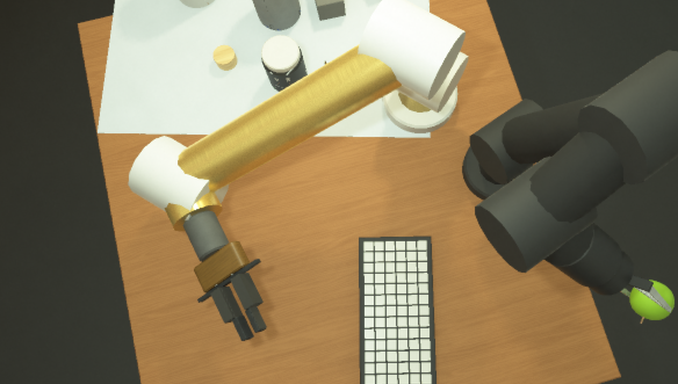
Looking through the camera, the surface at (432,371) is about 1.01 m away.
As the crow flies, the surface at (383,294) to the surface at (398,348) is 0.10 m.
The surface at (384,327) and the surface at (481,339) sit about 0.17 m from each other.
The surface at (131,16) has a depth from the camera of 1.24 m.
